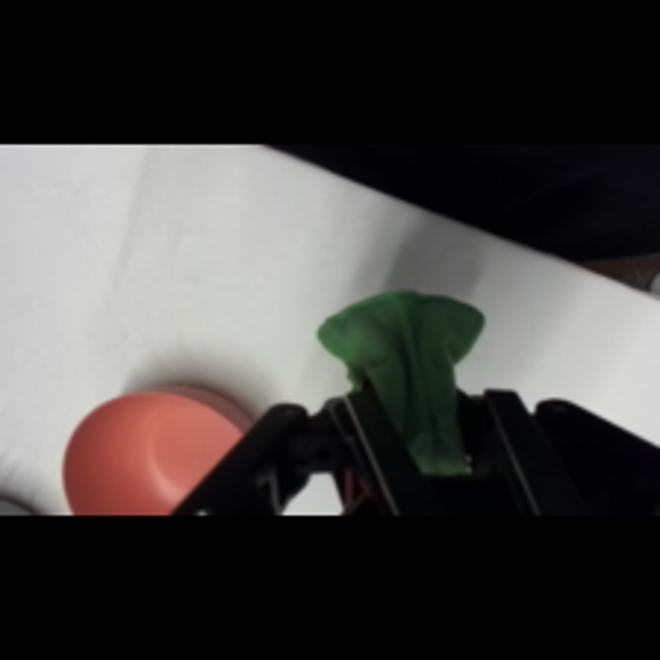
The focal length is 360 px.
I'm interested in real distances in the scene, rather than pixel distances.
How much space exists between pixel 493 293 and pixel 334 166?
0.17 meters

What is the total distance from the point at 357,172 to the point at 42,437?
397 millimetres

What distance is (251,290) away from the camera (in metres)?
0.31

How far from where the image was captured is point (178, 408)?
1.087 ft

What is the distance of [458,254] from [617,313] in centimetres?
14.2

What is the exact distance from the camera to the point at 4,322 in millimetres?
334

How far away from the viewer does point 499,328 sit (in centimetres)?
30.5

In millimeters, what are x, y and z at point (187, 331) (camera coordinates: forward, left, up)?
(324, 131, 3)

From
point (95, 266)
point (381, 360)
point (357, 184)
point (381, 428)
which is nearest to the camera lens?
point (381, 428)

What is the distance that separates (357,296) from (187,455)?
0.22 meters

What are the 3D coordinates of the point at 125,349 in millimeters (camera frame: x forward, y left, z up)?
(332, 192, -14)

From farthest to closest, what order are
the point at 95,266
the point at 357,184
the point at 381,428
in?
1. the point at 95,266
2. the point at 357,184
3. the point at 381,428

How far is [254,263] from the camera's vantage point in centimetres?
30.7

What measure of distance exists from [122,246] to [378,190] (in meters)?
0.23

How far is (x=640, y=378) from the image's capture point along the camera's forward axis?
0.31 m

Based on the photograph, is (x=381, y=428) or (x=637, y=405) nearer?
(x=381, y=428)

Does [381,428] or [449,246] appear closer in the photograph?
[381,428]

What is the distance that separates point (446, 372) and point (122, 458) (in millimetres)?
325

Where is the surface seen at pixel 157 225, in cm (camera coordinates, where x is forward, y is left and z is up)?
(30.6, 14.9, 9.4)

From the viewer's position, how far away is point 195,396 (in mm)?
286

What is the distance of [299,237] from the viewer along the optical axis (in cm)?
30.0

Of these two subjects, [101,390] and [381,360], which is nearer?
[381,360]

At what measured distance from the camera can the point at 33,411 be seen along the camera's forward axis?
35.2 centimetres
